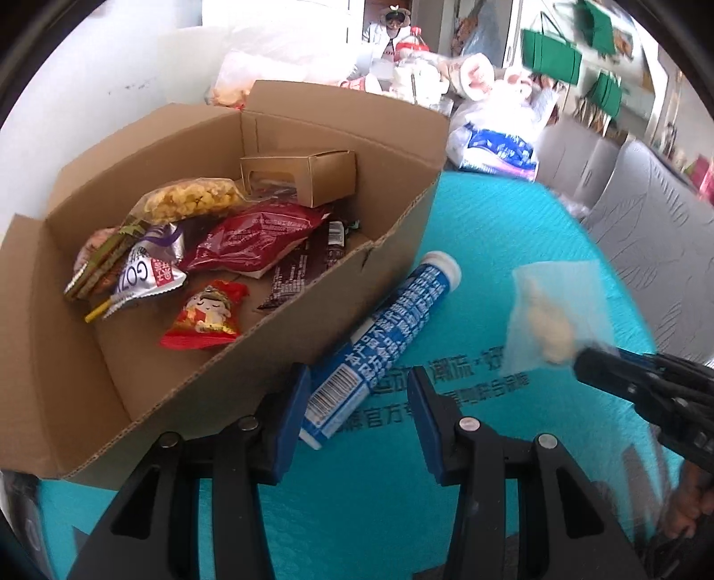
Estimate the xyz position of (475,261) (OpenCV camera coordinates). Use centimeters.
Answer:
(10.4, -3.5, 22.2)

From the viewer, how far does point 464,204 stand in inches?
10.83

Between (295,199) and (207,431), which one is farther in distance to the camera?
(295,199)

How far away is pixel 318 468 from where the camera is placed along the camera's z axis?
0.123 meters

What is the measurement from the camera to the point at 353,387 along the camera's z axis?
129 mm

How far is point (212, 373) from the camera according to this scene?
69 millimetres

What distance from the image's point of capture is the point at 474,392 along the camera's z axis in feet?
0.498

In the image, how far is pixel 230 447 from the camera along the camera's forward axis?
0.063 metres

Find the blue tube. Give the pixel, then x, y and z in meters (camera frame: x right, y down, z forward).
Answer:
(384,339), at (0.015, 0.020, 0.143)

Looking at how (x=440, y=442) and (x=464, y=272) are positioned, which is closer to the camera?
(x=440, y=442)

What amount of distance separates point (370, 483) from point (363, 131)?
0.221 m

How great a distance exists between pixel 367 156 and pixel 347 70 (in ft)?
1.002

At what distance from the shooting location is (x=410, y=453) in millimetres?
130

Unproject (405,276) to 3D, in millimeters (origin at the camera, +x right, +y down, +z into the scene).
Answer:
(34, -17, 183)

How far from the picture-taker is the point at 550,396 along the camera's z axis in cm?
14.8

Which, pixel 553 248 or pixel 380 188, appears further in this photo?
pixel 553 248

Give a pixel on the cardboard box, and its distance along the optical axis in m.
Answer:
(277,357), 0.096 m

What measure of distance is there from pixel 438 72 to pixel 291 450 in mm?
542

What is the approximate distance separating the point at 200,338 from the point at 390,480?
12.4cm
